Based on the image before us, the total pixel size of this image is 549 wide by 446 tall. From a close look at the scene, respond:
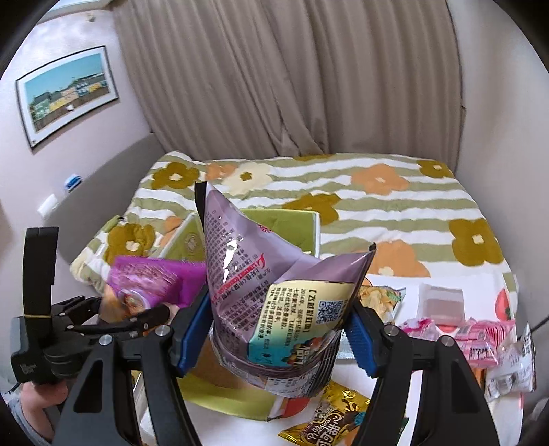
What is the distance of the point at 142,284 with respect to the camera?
152 millimetres

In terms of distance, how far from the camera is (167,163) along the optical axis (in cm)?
112.5

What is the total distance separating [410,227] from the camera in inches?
24.45

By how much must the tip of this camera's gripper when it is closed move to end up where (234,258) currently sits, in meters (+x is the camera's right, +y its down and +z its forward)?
(-0.020, -0.025, -0.034)

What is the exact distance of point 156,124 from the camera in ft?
3.914

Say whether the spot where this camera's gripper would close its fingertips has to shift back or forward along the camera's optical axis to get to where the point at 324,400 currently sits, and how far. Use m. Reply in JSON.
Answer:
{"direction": "forward", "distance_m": 0.058}

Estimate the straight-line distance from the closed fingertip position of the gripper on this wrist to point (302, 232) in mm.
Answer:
222

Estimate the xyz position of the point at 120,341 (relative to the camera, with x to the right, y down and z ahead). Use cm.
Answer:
(-7.0, 4.9, 6.6)

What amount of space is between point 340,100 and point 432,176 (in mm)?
653

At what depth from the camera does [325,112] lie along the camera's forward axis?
1.071 meters

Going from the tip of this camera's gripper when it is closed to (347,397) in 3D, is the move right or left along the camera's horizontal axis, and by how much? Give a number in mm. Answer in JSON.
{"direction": "right", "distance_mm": 86}

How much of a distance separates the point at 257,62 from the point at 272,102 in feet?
0.890

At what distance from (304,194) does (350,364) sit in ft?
2.385

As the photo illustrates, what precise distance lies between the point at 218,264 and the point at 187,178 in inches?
44.87

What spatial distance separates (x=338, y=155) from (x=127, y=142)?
1.341 metres

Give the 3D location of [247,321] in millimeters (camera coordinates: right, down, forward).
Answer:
(-12, 37, 83)

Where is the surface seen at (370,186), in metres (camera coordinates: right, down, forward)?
(0.410, -0.203, 0.826)

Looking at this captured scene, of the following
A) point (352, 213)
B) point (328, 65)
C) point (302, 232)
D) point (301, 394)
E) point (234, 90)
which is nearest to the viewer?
point (301, 394)

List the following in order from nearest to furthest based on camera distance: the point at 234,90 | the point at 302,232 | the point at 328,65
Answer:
the point at 302,232
the point at 328,65
the point at 234,90

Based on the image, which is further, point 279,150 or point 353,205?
point 279,150

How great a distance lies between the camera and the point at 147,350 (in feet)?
0.201

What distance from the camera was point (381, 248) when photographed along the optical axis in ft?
1.942

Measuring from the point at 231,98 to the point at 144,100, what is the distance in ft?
2.259

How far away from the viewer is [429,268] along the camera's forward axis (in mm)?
493

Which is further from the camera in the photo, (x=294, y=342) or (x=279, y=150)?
(x=279, y=150)

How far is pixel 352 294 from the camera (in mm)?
87

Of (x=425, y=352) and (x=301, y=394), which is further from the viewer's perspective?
(x=301, y=394)
